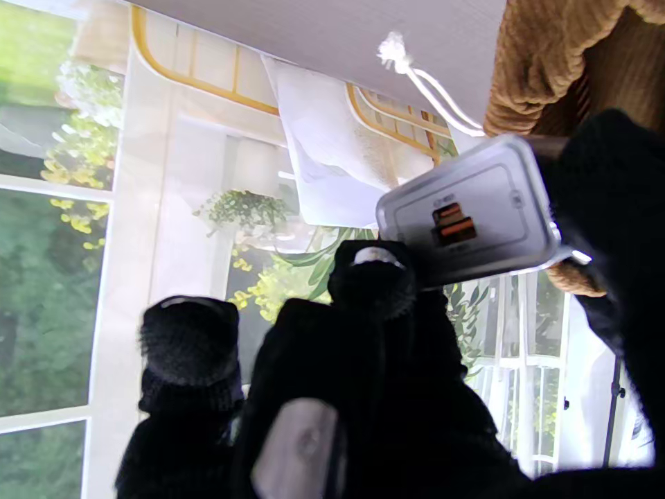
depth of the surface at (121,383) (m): 0.389
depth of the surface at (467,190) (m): 0.097
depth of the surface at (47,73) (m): 0.352
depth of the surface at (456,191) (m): 0.099
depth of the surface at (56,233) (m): 0.352
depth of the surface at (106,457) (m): 0.377
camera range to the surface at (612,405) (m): 1.252
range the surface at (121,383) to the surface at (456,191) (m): 0.413
